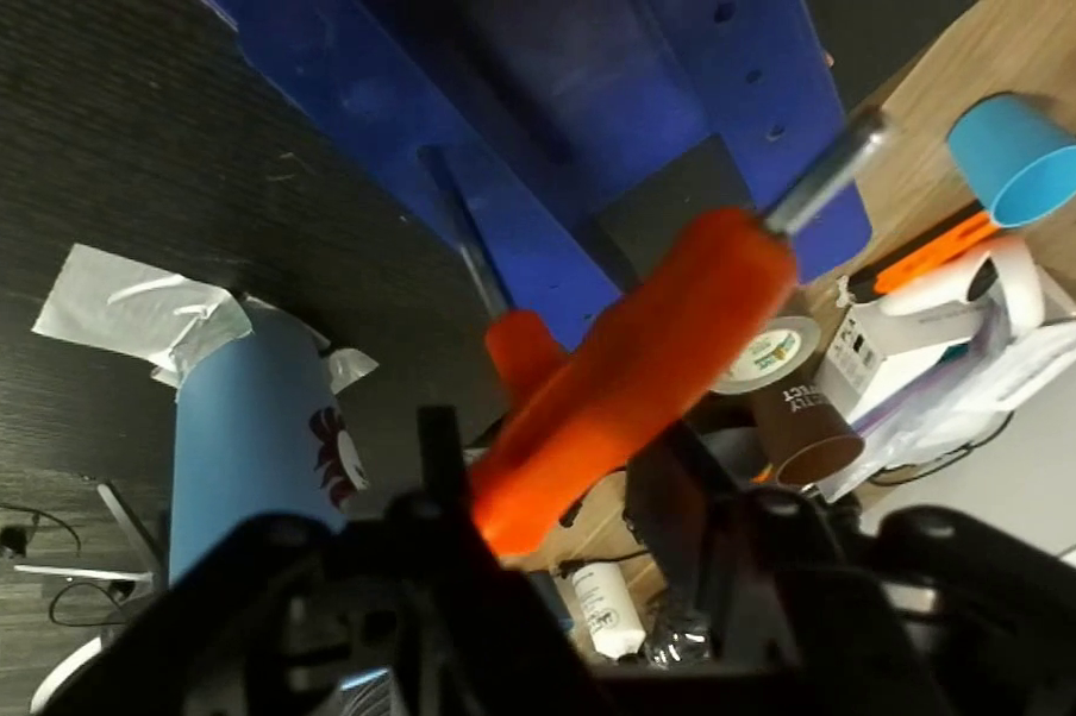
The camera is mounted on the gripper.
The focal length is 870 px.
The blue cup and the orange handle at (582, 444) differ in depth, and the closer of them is the orange handle.
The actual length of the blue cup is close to 4 in.
